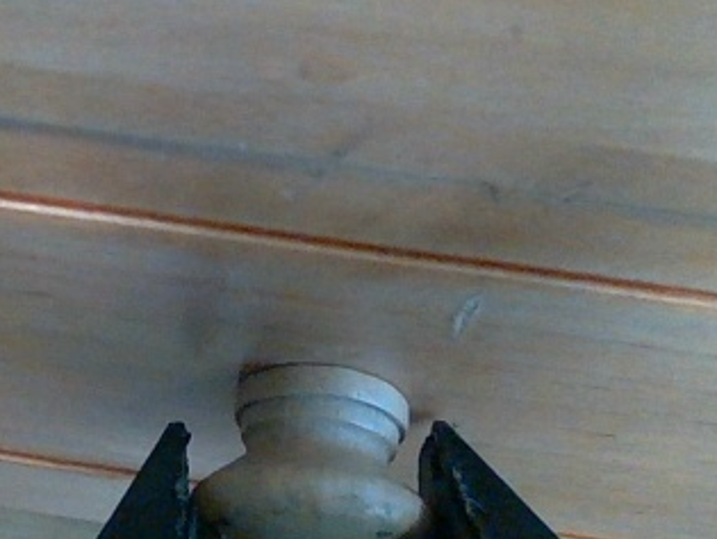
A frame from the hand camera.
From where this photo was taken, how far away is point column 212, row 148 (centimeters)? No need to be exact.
6 centimeters
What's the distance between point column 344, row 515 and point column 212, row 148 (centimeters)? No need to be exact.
4 centimeters
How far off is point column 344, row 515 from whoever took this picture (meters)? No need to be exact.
0.08 meters
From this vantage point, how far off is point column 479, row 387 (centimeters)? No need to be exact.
9 centimeters
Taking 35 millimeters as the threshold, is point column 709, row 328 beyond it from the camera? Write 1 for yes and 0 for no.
1
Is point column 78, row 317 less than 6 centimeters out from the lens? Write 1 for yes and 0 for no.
0
